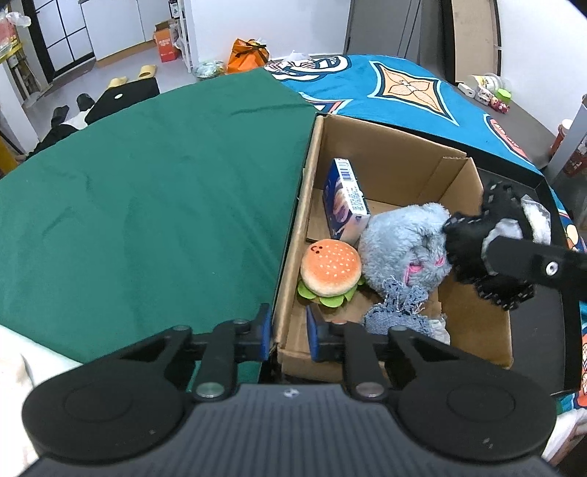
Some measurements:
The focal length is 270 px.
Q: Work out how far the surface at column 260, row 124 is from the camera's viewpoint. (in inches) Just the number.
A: 14.3
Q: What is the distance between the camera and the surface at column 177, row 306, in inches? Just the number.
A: 9.1
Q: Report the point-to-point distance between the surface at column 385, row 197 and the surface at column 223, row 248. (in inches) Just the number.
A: 6.8
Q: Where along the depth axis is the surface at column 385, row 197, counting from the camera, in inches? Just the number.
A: 10.7
